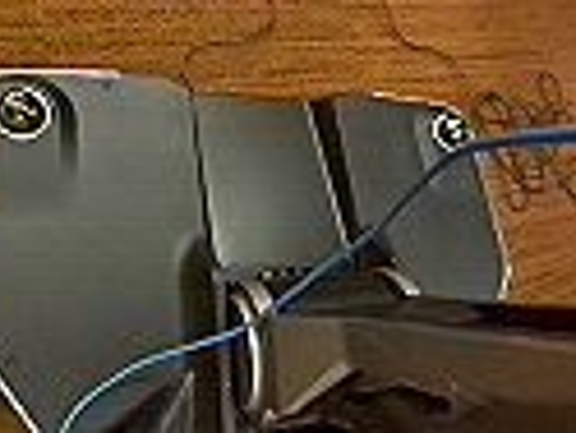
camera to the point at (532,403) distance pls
Roughly 171 millimeters from the viewpoint.
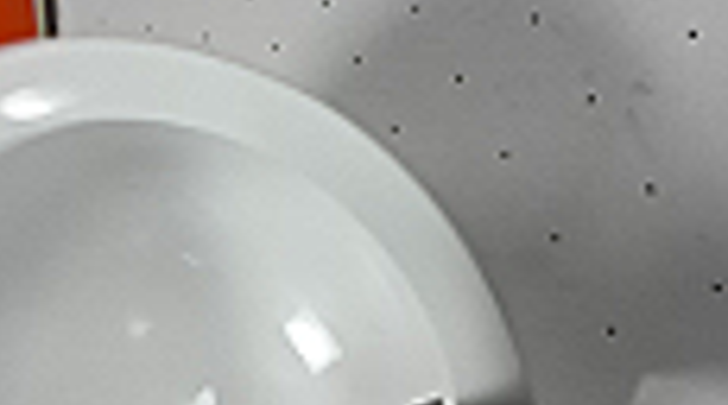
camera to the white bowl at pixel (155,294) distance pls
Roughly 154 millimeters from the viewpoint.
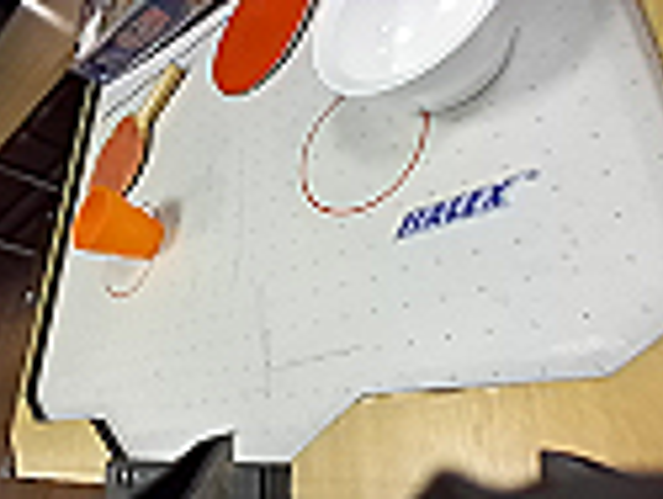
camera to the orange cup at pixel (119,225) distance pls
Roughly 505 millimeters from the viewpoint.
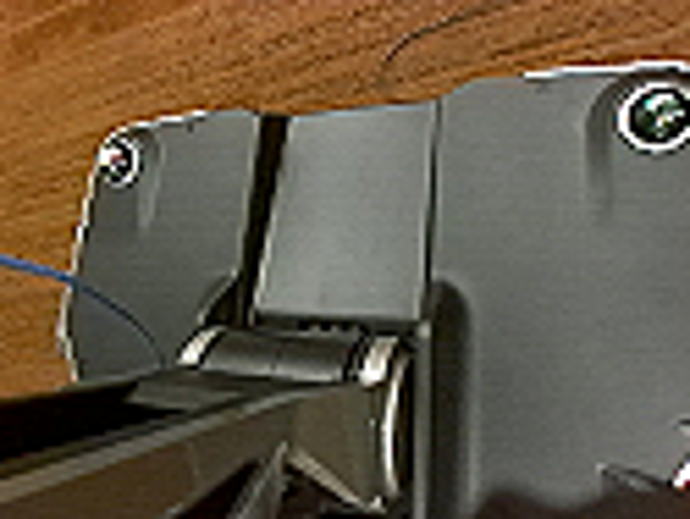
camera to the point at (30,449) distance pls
Roughly 223 millimeters from the viewpoint.
